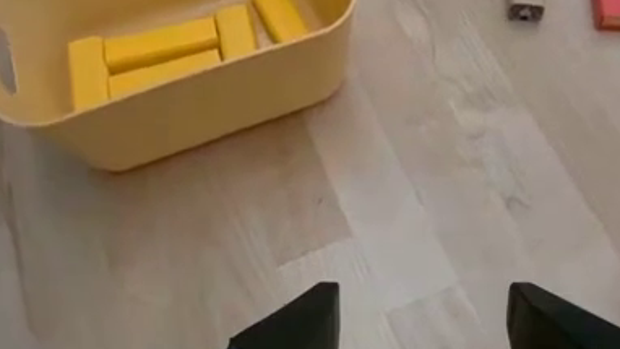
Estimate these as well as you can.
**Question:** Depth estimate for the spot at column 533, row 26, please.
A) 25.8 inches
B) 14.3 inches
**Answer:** B)

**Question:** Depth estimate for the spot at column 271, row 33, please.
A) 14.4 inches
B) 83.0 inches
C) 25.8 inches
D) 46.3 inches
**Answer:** A)

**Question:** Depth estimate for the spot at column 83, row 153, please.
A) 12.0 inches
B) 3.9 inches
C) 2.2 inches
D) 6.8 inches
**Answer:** A)

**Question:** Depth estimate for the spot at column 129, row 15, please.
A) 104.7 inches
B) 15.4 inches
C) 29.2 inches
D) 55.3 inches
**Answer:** B)

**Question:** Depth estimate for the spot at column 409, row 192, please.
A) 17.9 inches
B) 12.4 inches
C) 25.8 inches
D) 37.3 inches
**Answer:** B)

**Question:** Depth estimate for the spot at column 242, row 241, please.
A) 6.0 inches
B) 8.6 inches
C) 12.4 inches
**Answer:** C)

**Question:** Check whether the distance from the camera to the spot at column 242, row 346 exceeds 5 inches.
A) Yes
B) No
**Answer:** B)

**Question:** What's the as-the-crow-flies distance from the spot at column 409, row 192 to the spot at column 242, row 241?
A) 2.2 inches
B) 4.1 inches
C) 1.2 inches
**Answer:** B)

